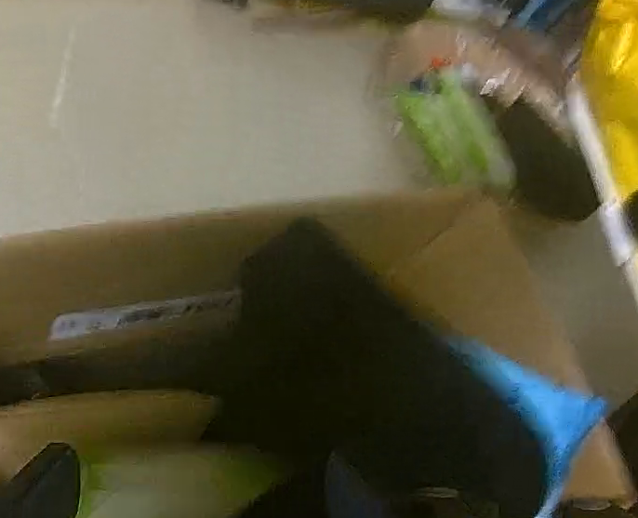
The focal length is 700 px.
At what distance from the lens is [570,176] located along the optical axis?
0.571 metres

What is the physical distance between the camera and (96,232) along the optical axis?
202 millimetres

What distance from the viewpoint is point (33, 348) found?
0.233 m

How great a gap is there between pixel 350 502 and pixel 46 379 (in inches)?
6.88

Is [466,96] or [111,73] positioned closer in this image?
[111,73]

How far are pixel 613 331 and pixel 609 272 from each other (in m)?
0.070

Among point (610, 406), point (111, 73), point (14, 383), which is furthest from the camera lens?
point (610, 406)

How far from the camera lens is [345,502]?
0.111 m

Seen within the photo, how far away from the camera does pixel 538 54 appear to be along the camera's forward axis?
630mm

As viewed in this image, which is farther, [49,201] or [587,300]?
[587,300]

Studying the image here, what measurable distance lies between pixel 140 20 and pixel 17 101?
13.3cm

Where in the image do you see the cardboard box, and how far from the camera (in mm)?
[116,276], 223 mm

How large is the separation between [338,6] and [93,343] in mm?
443

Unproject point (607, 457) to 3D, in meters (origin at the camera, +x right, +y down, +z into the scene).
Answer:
(0.128, 0.082, 0.271)

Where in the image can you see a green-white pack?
(154, 503)

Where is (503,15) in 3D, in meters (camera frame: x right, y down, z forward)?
(0.221, -0.280, 0.744)

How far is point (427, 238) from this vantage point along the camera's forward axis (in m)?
0.317

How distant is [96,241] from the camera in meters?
0.203

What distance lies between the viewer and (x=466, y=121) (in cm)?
55.6
